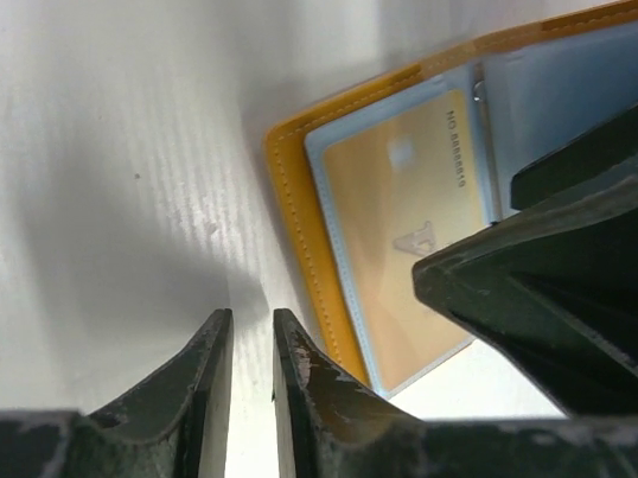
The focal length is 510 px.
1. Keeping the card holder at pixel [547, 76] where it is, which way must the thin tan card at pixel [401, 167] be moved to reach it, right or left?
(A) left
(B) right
(B)
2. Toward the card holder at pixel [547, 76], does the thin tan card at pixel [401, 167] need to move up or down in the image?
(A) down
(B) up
(B)
